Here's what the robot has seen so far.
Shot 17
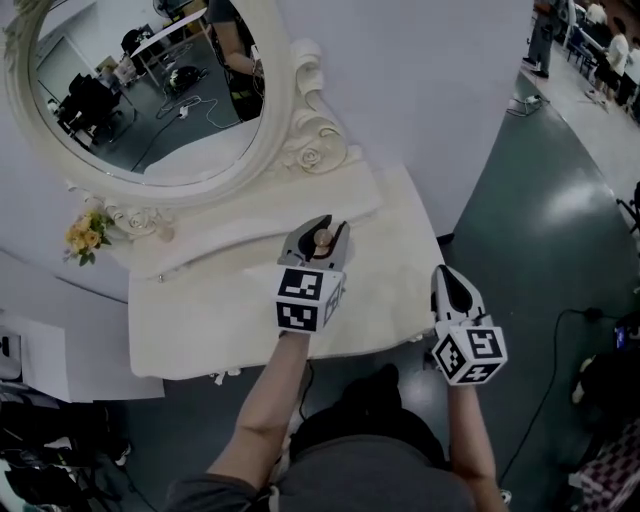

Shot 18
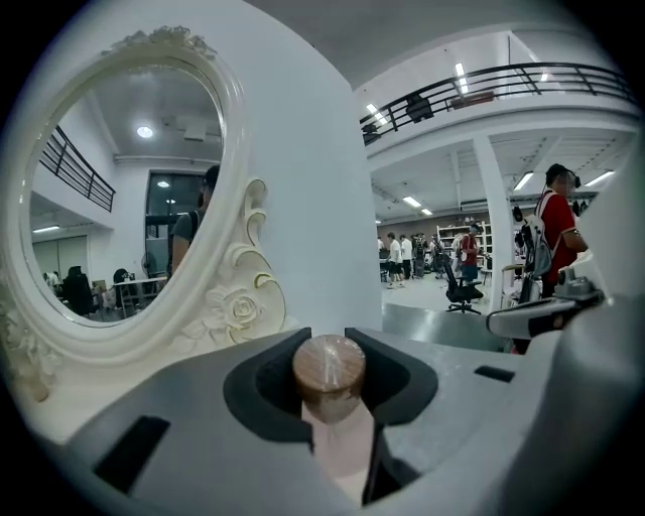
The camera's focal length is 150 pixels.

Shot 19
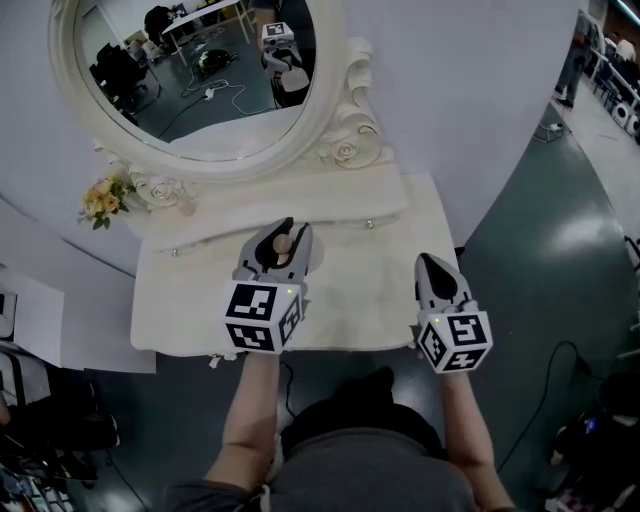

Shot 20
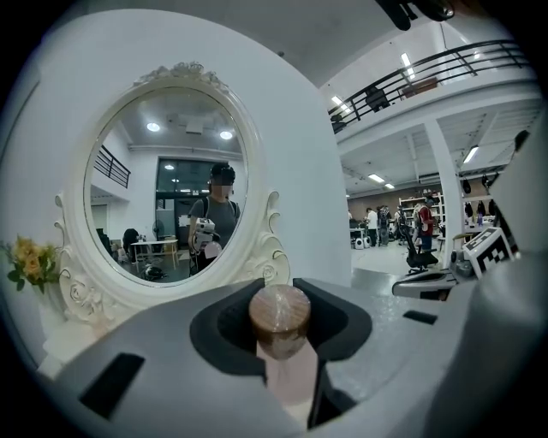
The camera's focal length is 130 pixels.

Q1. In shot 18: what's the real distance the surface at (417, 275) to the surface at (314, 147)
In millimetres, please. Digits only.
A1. 5059

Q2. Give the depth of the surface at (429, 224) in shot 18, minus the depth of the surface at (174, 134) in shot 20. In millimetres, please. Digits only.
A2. 4270

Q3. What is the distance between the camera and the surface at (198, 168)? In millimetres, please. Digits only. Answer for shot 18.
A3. 196

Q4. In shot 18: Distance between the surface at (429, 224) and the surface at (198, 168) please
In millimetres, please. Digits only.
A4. 5844

